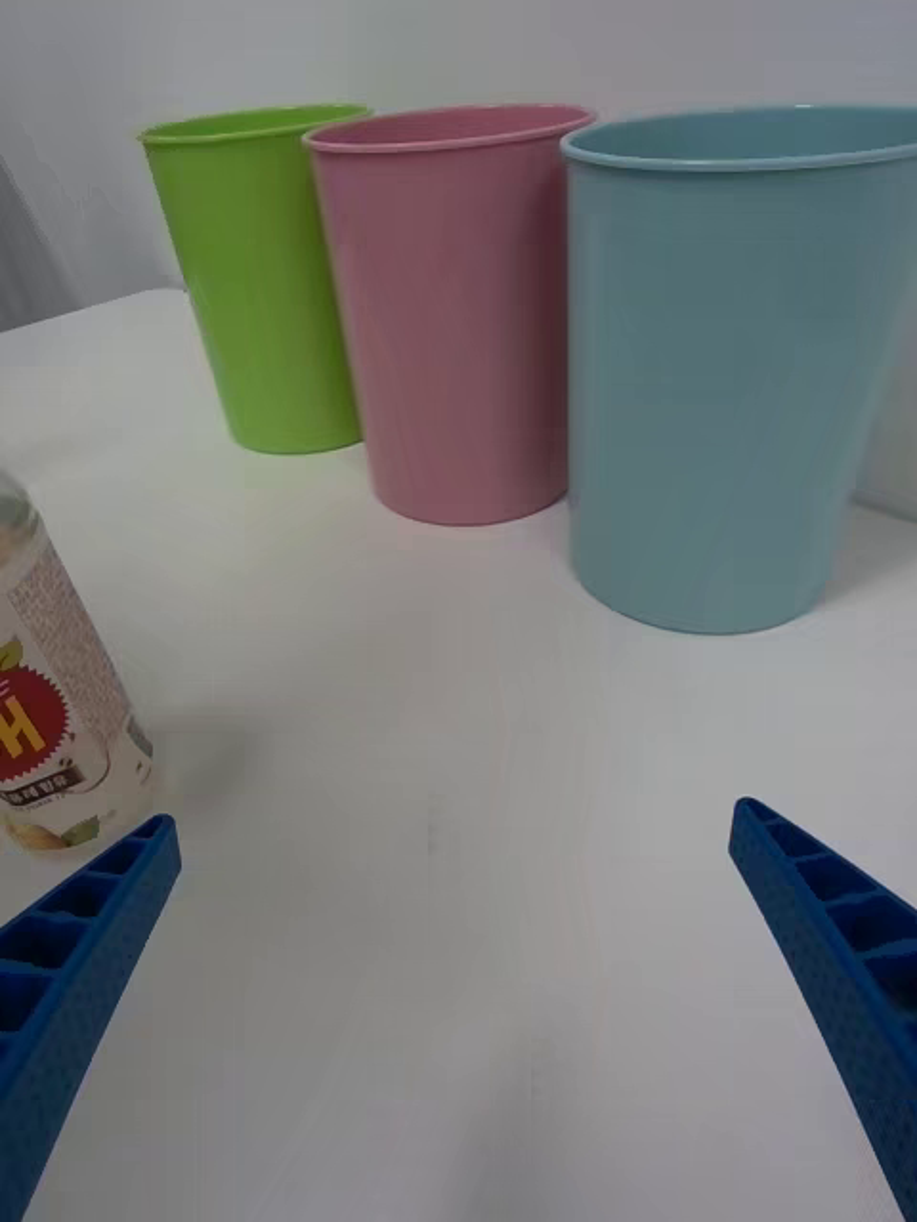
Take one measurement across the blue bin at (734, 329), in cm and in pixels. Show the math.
True span ≈ 25.9 cm
Opposite edges: (738, 110), (751, 628)
Apparent span = sqrt((751 - 738)^2 + (628 - 110)^2) = 518 px
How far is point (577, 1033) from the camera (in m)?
0.250
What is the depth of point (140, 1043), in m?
0.257
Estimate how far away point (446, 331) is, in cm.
41.7
